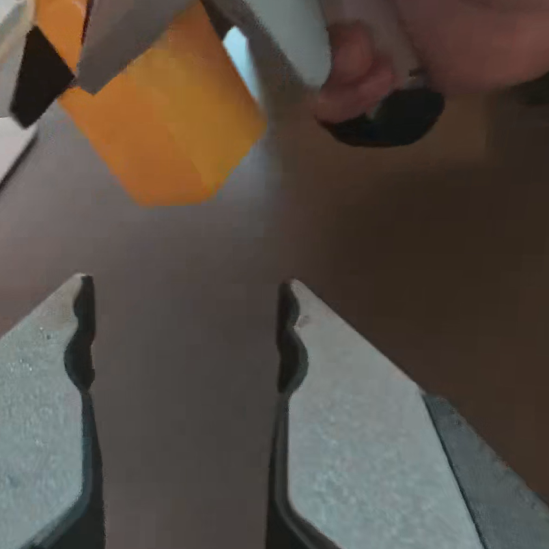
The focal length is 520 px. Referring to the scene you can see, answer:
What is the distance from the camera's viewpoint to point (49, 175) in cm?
33.1

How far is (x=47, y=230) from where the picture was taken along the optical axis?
0.30 meters

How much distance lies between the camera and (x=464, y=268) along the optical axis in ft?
0.72

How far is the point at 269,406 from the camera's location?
197 mm

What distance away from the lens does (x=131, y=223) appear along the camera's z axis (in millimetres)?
283

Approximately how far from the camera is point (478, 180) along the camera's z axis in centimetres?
24.7

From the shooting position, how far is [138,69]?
4.69 inches
